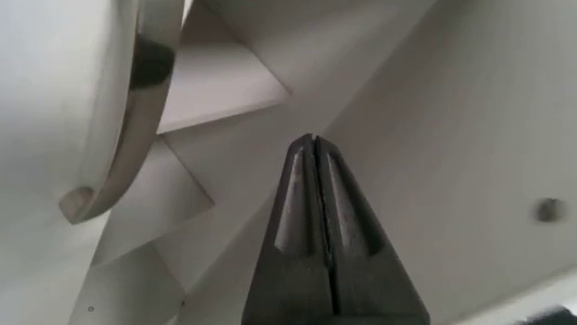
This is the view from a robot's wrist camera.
**Question:** Pixel <0, 160> is it farther from camera than pixel <289, 9>? (yes/no)
**Answer:** no

**Question:** What's the camera depth reading for pixel <49, 171> in inches? Use a full sentence.
**Answer:** The distance from the camera to pixel <49, 171> is 4.3 in.

**Question:** Need depth of pixel <58, 311> from the camera. Measure in inches. Use a full sentence.
**Answer:** Looking through the camera, pixel <58, 311> is about 6.9 in away.

**Question:** Please tell me the depth of pixel <317, 52> as seen from the camera. Measure in inches. Use a full sentence.
**Answer:** The z-distance from the camera to pixel <317, 52> is 13.8 in.

**Question:** Along the viewing direction, how far away is pixel <392, 22> in inches? Use a full sentence.
**Answer:** The range from the camera to pixel <392, 22> is 12.1 in.

**Question:** What's the camera's distance to pixel <29, 29> in inches? Use a full sentence.
**Answer:** Relative to the camera, pixel <29, 29> sits at a depth of 3.2 in.

